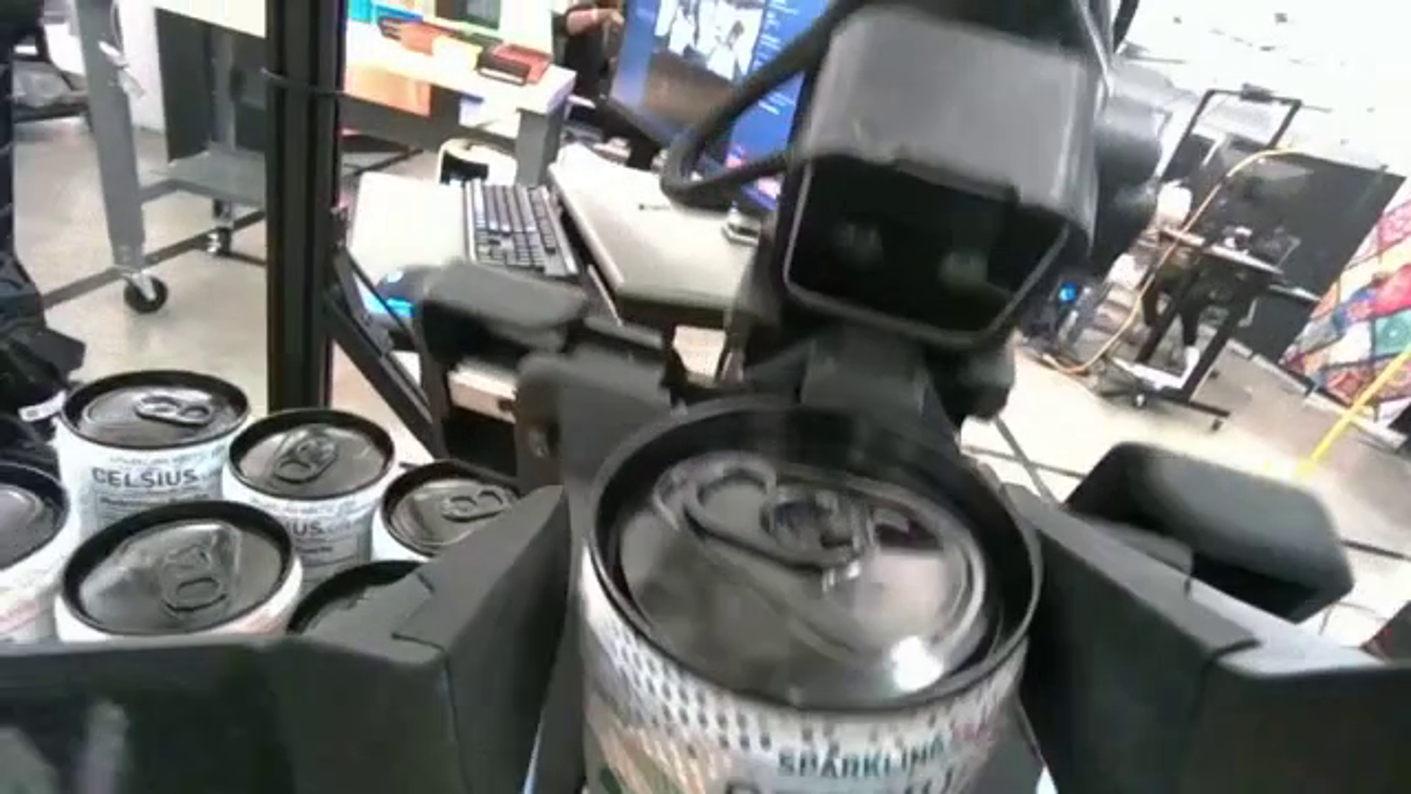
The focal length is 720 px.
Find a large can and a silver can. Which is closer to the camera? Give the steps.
Large can: at (810, 576), depth ≈ 8.8 cm
Silver can: at (36, 517), depth ≈ 19.9 cm
Depths: 8.8 < 19.9
Closer: large can
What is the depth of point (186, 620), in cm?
18.7
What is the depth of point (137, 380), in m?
0.259
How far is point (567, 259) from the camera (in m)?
1.080
